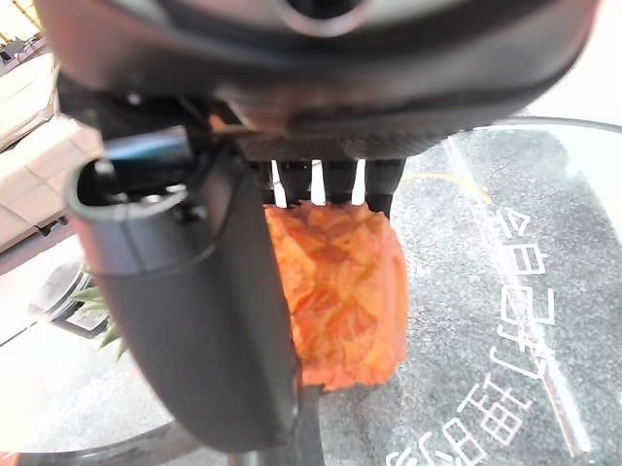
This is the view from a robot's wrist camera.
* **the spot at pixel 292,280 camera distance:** 99 mm.
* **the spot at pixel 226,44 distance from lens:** 42 mm.
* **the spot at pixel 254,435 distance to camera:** 61 mm.
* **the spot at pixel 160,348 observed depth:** 47 mm.
